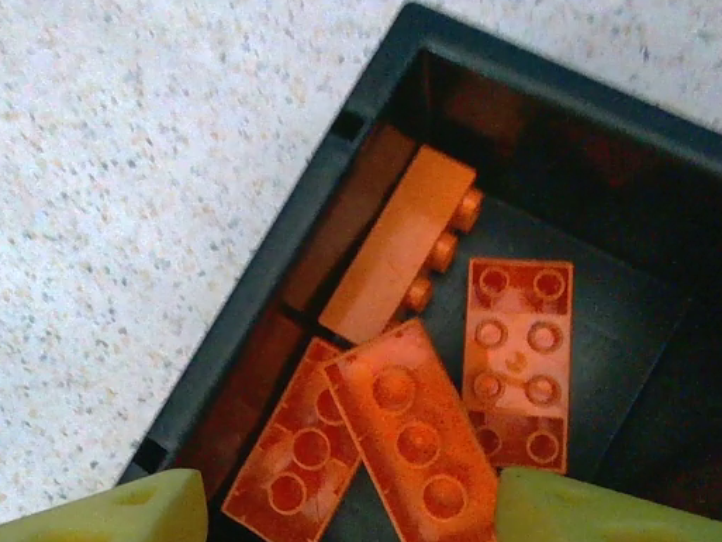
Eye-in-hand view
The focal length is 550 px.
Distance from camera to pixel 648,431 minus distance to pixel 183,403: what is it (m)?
0.035
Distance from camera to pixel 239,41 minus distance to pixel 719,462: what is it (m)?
0.111
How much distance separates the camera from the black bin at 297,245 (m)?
0.128
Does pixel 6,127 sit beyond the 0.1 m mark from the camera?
Yes
